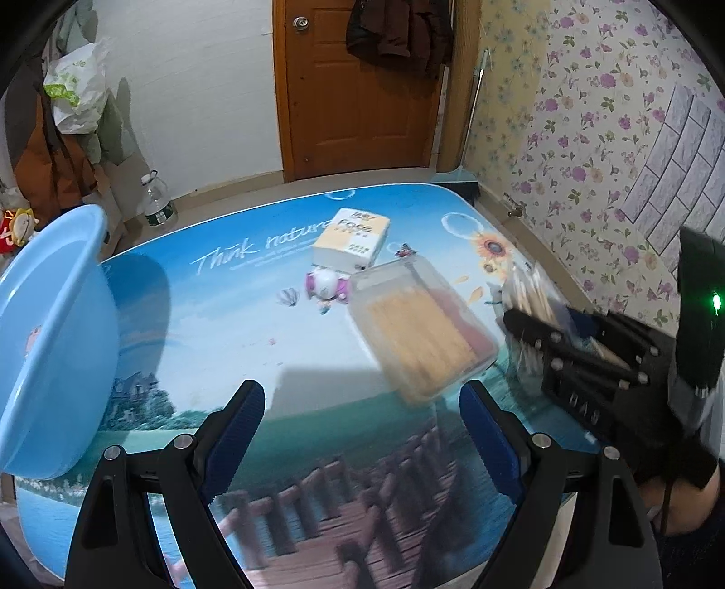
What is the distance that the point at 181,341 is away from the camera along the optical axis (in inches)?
6.79

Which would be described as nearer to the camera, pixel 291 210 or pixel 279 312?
pixel 279 312

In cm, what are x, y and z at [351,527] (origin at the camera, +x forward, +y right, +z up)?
(10.8, -0.5, -11.1)

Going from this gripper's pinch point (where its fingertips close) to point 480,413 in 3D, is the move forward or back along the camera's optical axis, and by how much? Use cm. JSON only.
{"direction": "back", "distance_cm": 4.2}

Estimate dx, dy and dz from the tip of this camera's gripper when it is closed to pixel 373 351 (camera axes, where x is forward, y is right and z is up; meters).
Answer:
(0.045, 0.008, 0.006)

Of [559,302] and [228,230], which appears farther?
[228,230]

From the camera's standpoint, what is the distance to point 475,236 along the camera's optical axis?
0.263m

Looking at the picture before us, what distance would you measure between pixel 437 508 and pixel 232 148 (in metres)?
1.530

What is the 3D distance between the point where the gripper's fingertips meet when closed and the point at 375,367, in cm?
3.9

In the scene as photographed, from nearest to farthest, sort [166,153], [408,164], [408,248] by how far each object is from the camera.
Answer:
[408,248] → [166,153] → [408,164]

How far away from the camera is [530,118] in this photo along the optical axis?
2.767 feet

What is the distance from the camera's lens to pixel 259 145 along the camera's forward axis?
3.882ft

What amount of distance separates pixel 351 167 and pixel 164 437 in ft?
5.234

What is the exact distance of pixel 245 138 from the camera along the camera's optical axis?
112.0 centimetres

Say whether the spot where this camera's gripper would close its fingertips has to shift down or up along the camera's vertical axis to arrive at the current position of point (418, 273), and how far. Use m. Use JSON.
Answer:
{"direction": "up", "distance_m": 0.062}

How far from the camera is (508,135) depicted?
3.294ft

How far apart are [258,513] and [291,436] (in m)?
0.050

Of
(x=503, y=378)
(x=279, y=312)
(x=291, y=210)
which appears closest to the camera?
(x=503, y=378)

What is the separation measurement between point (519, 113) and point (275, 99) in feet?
3.748

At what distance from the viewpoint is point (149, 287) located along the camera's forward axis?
20.5 centimetres

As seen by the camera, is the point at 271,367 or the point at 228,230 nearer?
the point at 271,367

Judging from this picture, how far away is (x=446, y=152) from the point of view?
1.392 metres

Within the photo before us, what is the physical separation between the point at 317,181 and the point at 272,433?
149.1cm

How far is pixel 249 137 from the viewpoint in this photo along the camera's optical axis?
1128mm

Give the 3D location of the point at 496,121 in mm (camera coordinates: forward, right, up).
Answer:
(1031, 666, 914)

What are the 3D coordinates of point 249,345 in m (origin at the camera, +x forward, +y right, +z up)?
(0.174, -0.075, -0.026)

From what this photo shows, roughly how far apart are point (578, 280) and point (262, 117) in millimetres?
1615
